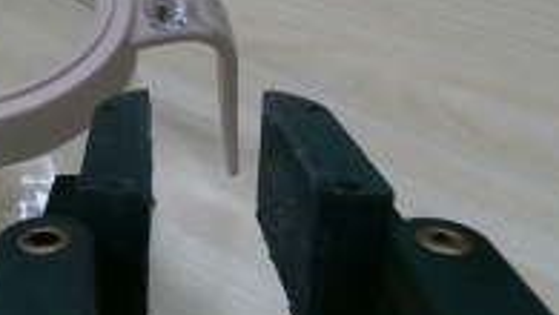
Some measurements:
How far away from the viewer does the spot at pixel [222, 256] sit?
22 centimetres.
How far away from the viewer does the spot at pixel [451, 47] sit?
30 centimetres.
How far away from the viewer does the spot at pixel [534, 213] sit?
24 centimetres.
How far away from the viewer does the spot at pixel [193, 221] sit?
22 centimetres.
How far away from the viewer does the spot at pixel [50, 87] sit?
13 centimetres.
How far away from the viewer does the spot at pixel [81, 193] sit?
7 centimetres.
